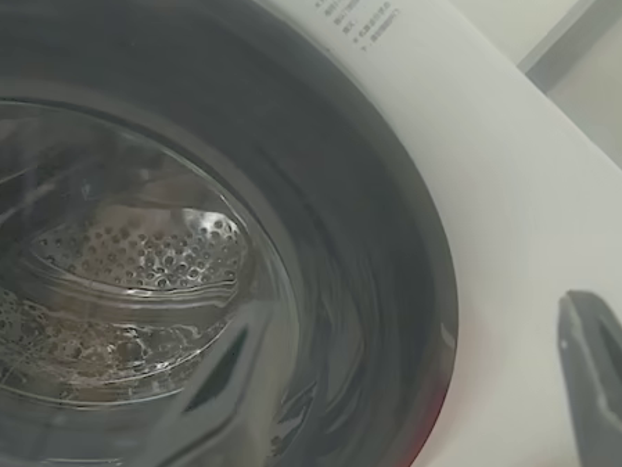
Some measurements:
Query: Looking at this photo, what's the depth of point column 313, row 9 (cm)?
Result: About 32.4cm from the camera.
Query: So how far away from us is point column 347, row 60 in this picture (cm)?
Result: Its depth is about 33.5cm.
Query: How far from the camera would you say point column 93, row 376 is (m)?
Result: Approximately 0.533m.
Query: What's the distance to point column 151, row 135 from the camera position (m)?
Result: 0.344m from the camera.
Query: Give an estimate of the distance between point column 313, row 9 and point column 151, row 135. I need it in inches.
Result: They're about 3.9in apart.
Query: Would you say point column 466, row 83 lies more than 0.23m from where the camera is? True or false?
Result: True
